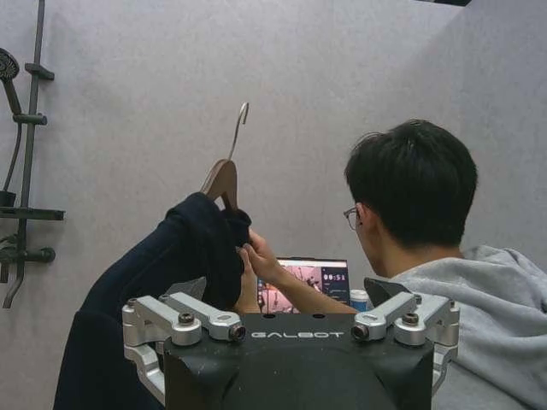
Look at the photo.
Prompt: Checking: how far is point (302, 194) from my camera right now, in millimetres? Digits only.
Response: 1465

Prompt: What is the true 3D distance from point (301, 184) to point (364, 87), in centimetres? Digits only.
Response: 53.3

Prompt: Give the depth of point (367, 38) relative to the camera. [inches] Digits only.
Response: 59.8

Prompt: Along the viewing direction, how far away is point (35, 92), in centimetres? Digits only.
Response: 129.9

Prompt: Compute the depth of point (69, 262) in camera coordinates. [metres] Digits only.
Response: 1.346

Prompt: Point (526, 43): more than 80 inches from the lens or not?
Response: No.

